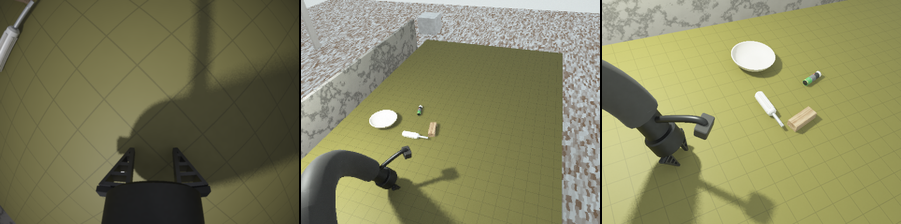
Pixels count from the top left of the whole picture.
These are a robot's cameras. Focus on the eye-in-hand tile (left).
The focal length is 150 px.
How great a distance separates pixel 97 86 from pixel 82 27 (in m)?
0.070

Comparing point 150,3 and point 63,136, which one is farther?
point 63,136

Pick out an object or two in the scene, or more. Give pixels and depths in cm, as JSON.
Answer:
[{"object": "screwdriver", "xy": [12, 36], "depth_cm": 11.9}]

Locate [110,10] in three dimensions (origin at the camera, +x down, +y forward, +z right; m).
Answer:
(-0.106, 0.127, -0.041)

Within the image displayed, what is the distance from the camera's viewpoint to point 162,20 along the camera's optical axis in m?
0.125

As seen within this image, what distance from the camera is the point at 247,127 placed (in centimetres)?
13.3

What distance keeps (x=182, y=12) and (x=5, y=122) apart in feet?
0.933

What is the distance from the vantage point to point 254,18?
11.6 centimetres

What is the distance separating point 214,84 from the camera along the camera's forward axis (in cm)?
13.0

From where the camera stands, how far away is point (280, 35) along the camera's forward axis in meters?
0.115

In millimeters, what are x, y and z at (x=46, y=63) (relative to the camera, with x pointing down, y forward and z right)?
(-56, 138, -120)

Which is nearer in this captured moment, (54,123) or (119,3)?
(119,3)

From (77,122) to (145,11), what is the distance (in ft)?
0.439

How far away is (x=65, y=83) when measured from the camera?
139 mm

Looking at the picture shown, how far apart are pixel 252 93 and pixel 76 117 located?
7.35 inches

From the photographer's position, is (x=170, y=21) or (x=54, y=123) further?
(x=54, y=123)

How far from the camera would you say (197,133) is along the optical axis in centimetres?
13.7

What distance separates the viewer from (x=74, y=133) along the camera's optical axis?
14.5cm
